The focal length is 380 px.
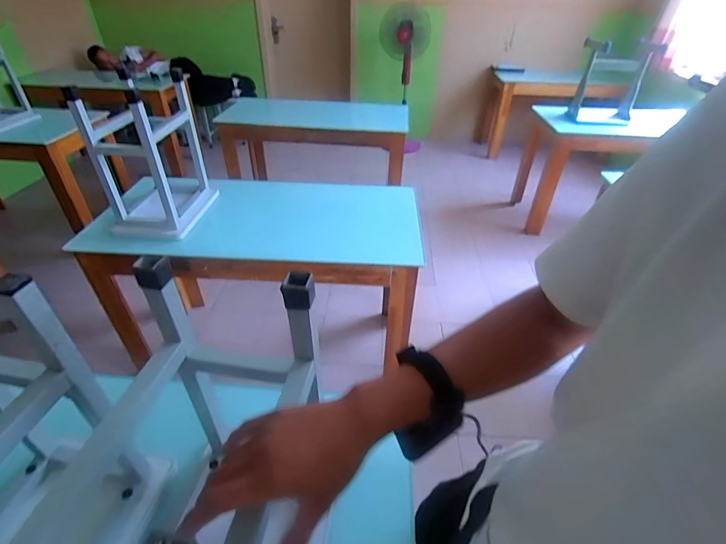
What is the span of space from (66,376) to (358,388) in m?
0.360

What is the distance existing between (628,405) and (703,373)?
2.35 inches

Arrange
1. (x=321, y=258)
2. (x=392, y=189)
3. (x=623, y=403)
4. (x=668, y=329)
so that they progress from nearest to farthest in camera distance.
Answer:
1. (x=668, y=329)
2. (x=623, y=403)
3. (x=392, y=189)
4. (x=321, y=258)

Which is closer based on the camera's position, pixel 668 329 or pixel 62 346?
pixel 668 329

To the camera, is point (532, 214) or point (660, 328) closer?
point (660, 328)

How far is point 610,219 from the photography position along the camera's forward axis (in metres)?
0.302

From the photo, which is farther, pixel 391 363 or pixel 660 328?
pixel 391 363

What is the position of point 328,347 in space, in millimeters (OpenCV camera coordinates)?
(-156, 343, 1743)

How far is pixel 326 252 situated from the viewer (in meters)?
1.831

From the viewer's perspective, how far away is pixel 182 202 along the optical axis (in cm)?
145.1

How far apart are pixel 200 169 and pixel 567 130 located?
2286 millimetres

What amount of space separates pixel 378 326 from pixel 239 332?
2.394 feet

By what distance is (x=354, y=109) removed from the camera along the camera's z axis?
2.699m

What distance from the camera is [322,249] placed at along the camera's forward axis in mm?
1813

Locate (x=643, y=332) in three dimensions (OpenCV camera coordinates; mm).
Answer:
(170, 37, 234)

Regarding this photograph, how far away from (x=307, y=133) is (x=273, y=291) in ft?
3.169

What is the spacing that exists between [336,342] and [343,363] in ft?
0.350

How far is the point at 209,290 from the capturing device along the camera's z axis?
201.0 cm

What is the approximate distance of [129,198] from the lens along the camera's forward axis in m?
1.602

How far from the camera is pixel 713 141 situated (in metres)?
0.217

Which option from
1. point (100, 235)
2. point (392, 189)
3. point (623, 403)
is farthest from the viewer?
point (392, 189)

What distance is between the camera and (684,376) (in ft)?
0.650

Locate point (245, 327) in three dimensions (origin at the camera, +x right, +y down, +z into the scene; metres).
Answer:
(-0.624, 0.292, 2.040)
